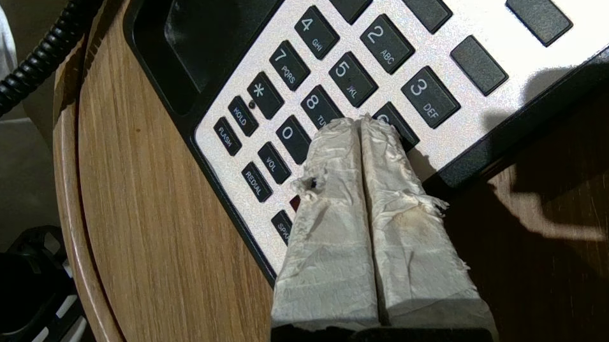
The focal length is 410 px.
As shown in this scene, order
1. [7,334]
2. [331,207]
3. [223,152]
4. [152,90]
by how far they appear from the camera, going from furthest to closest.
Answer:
[7,334]
[152,90]
[223,152]
[331,207]

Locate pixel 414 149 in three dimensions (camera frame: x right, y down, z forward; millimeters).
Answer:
(32, -6, 121)

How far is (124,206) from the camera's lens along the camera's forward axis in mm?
260

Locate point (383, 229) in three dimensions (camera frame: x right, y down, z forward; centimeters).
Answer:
(1.6, 1.2, 8.3)

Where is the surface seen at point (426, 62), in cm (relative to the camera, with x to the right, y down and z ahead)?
(3.4, -3.1, 11.4)

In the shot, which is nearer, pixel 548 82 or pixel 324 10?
pixel 548 82

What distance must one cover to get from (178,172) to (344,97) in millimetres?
133

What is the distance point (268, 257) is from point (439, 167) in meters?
0.082

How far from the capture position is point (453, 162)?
0.376 ft

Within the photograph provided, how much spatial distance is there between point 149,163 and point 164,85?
0.072 metres

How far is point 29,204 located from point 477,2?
59.6cm

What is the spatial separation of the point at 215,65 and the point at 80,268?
0.189 metres

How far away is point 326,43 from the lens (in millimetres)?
131

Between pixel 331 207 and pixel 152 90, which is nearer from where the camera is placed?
pixel 331 207

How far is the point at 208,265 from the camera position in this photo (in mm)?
228

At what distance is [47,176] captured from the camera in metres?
0.526

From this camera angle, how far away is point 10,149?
481mm

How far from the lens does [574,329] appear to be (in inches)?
5.57

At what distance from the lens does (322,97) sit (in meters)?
0.135

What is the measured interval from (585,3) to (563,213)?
76mm

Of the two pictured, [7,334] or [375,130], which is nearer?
[375,130]

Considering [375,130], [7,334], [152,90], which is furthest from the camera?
[7,334]

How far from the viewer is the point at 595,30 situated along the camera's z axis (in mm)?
90
